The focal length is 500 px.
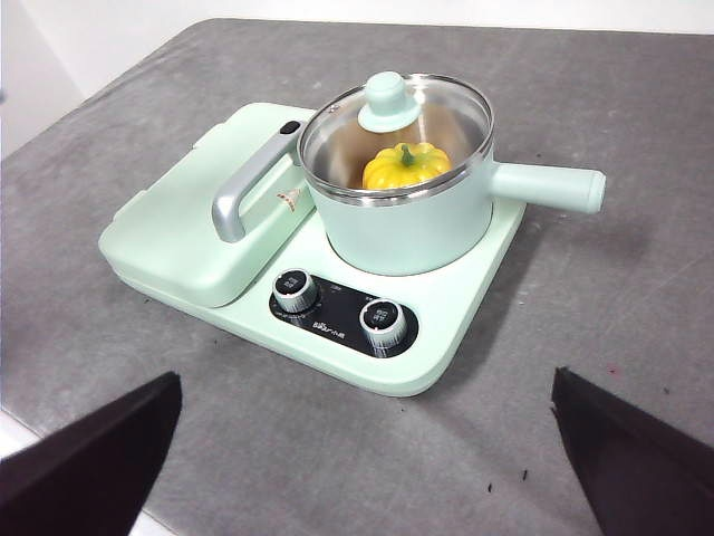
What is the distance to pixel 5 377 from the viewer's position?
1.662 feet

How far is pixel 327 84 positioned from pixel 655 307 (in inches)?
22.11

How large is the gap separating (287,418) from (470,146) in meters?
0.267

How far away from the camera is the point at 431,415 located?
39.3 centimetres

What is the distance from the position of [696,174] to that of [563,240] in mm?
157

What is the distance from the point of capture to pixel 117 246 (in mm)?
470

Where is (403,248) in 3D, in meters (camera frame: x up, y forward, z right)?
(0.014, 0.395, 0.029)

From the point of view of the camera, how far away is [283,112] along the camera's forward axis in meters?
0.562

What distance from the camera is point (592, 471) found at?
0.340 feet

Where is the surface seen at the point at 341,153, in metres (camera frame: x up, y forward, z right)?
(0.099, 0.440, -0.021)

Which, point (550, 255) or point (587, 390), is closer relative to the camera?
point (587, 390)

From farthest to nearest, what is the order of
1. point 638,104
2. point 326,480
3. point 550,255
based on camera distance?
point 638,104
point 550,255
point 326,480

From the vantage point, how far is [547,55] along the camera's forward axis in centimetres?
70.4

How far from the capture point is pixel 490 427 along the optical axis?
14.90 inches

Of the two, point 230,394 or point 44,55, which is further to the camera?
point 44,55

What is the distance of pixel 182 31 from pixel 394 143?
809 millimetres

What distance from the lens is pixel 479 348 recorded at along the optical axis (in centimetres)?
42.4

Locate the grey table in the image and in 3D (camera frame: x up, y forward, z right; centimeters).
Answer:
(625, 313), at (-3.9, 41.9, 21.5)
